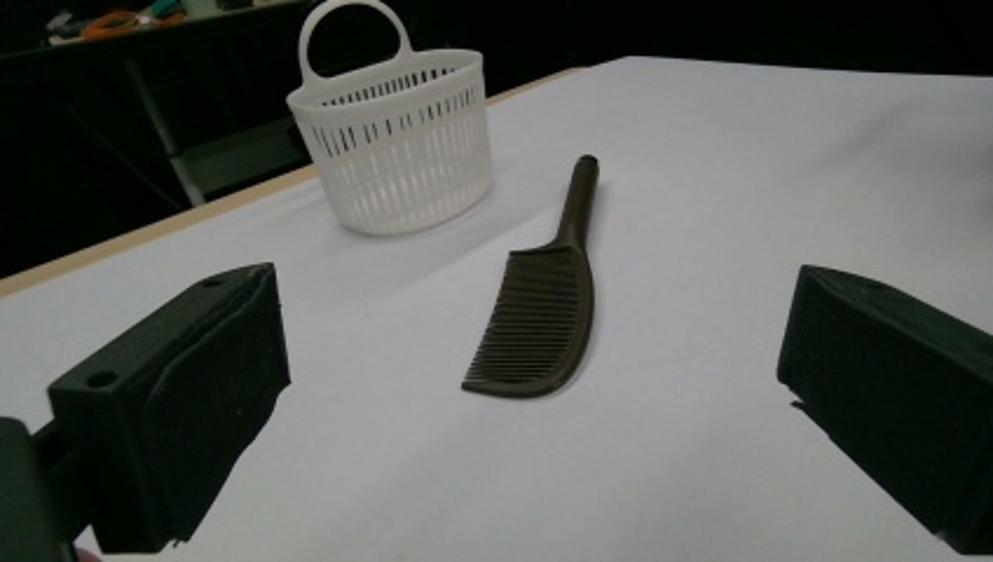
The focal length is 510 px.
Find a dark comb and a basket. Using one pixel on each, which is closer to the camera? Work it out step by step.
Dark comb: pixel (532, 345), depth ≈ 22.9 cm
Basket: pixel (392, 118), depth ≈ 29.6 cm
Depths: 22.9 < 29.6
Closer: dark comb
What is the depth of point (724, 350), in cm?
22.0
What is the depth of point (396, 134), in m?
0.30
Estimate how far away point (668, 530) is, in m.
0.16
